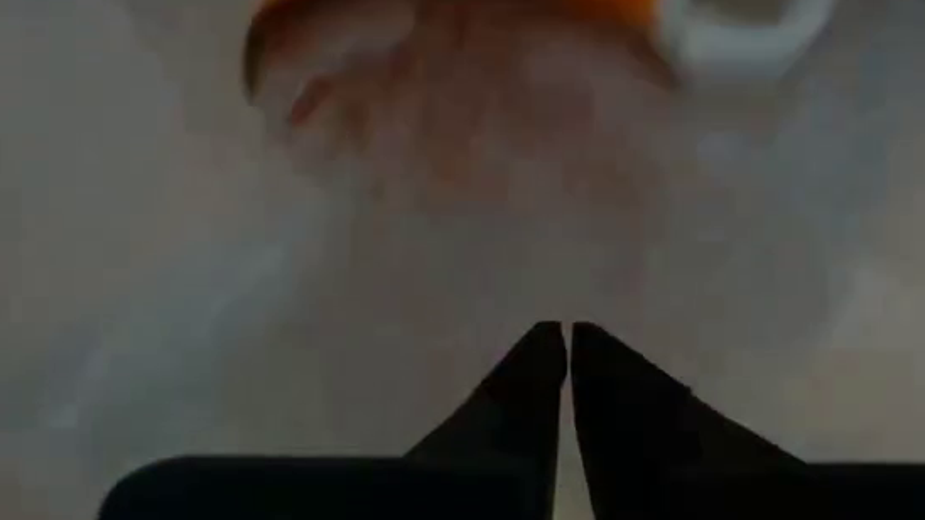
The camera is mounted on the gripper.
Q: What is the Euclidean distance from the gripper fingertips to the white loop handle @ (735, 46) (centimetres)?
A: Roughly 13.4 cm
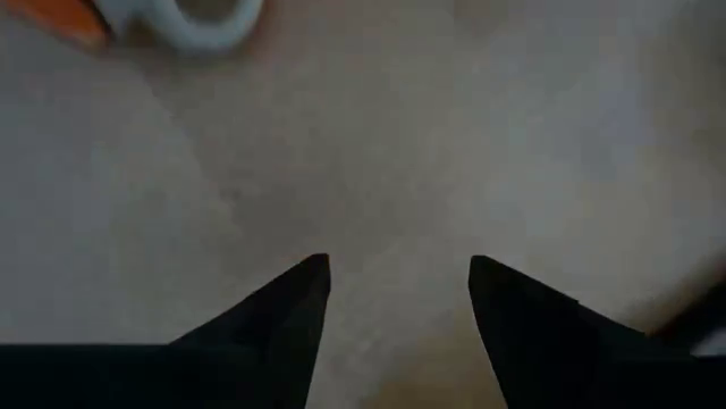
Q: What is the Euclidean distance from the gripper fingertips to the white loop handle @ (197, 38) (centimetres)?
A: Roughly 11.3 cm
